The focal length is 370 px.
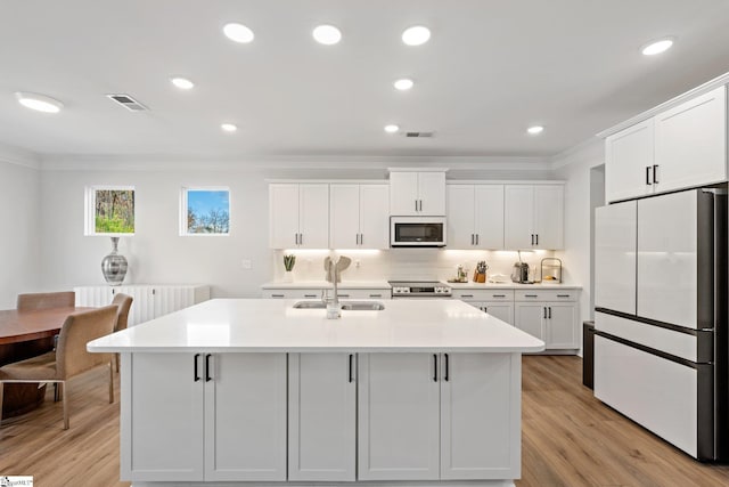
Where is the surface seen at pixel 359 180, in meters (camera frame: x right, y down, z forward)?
(-0.07, -0.87, 5.21)

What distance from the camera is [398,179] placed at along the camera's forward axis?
199 inches

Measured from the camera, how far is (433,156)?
5.36 meters

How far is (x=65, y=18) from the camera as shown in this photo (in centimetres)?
212

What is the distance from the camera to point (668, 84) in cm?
301

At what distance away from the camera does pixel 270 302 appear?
123 inches

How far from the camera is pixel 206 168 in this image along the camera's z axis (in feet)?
17.8

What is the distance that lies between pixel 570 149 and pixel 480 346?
4155 millimetres

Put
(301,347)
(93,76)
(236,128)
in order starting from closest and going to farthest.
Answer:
(301,347)
(93,76)
(236,128)

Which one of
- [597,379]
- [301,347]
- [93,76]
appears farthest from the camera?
[597,379]

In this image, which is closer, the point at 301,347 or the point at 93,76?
the point at 301,347

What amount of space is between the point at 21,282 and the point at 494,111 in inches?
252

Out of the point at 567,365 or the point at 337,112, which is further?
the point at 567,365

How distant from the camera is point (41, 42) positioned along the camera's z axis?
2369 mm

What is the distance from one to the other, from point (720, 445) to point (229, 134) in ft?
16.4

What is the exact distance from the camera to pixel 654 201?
2727 mm

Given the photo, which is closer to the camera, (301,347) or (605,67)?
(301,347)

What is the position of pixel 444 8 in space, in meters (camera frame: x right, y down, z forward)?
(0.44, -1.27, 2.03)

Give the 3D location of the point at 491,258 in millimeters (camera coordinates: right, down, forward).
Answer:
(1860, 217, 5469)

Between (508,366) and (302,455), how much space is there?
122 centimetres

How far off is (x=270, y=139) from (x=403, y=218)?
1974 mm

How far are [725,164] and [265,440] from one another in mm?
3169

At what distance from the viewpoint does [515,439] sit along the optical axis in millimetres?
2027
